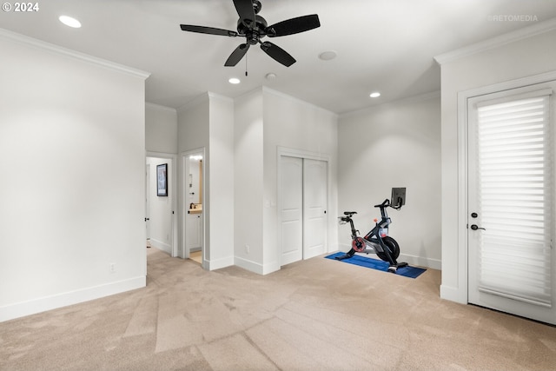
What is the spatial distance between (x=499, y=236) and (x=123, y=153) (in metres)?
4.63

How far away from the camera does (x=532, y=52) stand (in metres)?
2.71

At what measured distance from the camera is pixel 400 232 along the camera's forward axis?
16.1 ft

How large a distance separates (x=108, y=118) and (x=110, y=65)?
68 centimetres

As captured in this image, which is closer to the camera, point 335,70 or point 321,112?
point 335,70

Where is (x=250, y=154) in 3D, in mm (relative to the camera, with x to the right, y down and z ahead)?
(-456, -521, 4391)

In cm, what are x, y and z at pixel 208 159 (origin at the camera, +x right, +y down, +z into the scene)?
(-118, -44, 445)

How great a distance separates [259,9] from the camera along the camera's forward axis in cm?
228

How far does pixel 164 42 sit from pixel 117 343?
3043mm

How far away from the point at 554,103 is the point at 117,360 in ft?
15.0

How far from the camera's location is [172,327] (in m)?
2.56

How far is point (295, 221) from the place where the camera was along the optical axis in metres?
4.91

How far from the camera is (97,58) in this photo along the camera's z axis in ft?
10.7

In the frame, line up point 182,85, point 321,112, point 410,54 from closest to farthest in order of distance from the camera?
point 410,54 < point 182,85 < point 321,112

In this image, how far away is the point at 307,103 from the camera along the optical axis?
16.4 ft

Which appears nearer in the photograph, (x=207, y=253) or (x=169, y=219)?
(x=207, y=253)

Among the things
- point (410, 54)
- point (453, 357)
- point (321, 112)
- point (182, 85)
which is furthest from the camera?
point (321, 112)

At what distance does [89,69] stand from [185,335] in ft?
10.8

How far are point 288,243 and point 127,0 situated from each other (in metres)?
3.94

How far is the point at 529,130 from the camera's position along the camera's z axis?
2689 mm

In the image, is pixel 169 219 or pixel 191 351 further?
pixel 169 219

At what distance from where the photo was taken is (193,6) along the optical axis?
7.73 ft

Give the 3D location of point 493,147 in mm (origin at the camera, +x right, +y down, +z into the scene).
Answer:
(2361, -418, 2883)
